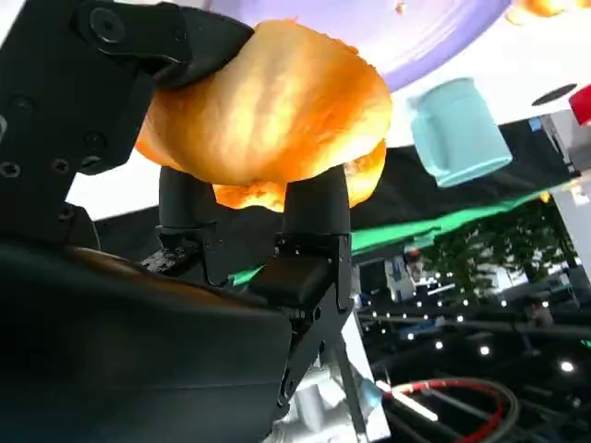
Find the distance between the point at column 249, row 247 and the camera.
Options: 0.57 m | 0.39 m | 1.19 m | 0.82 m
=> 0.82 m
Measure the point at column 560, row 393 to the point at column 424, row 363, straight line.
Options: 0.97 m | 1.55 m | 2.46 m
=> 1.55 m
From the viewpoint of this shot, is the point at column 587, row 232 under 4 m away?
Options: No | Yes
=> Yes
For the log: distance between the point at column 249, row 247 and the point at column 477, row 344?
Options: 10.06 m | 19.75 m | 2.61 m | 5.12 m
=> 5.12 m
